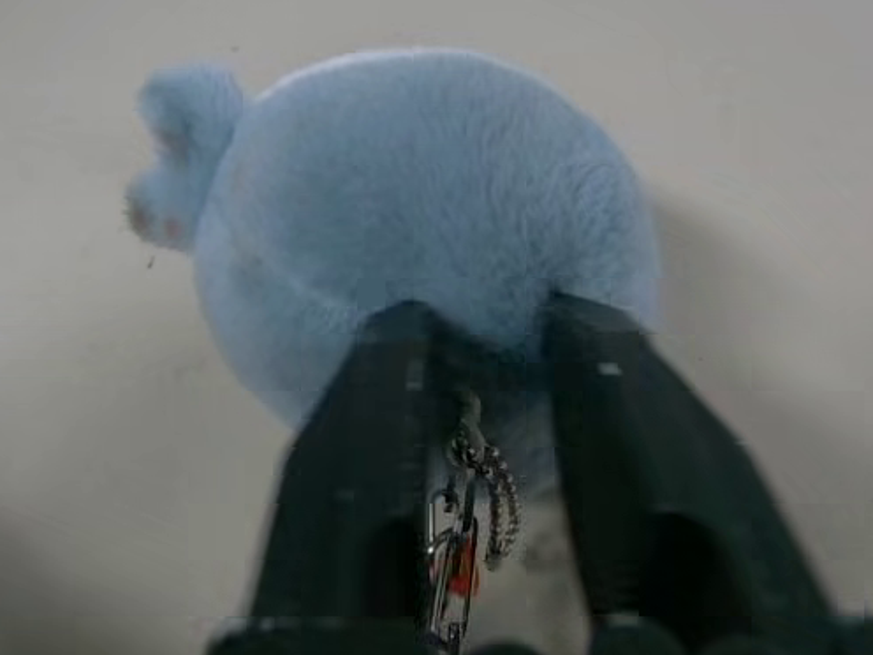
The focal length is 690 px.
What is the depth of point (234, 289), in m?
0.104
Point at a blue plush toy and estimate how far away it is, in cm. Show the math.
Location: (388, 178)
Opposite edges: (193, 258), (609, 142)
Span in the image = sqrt((609 - 193)^2 + (258 - 142)^2) = 432 px
Real span: about 6.6 cm
Distance from the camera = focal length * real span / span in the image = 690 * 6.6 / 432 = 10.5 cm
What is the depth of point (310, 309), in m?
0.099
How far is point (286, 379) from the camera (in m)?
0.103
